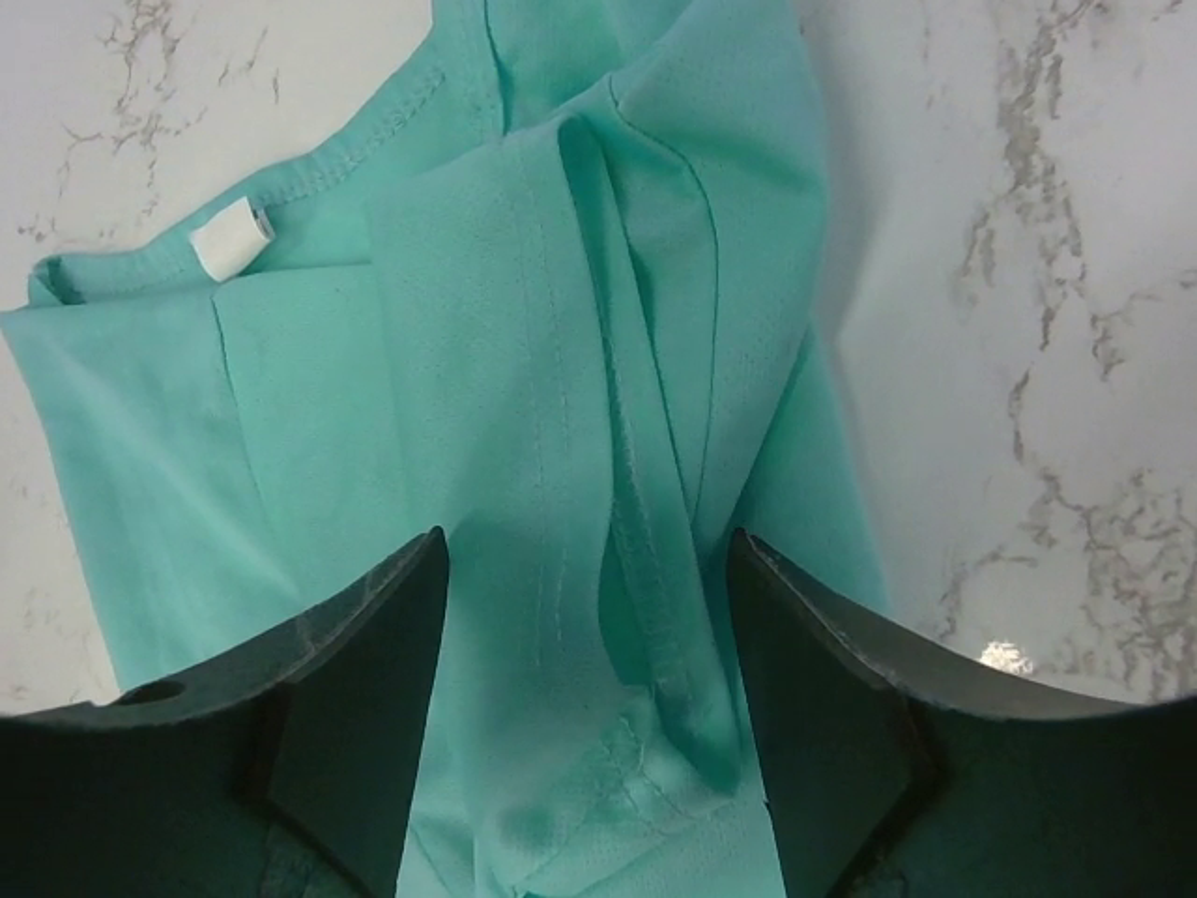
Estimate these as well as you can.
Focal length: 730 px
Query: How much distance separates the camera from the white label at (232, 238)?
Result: 7.8 in
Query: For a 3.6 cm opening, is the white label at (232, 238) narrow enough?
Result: yes
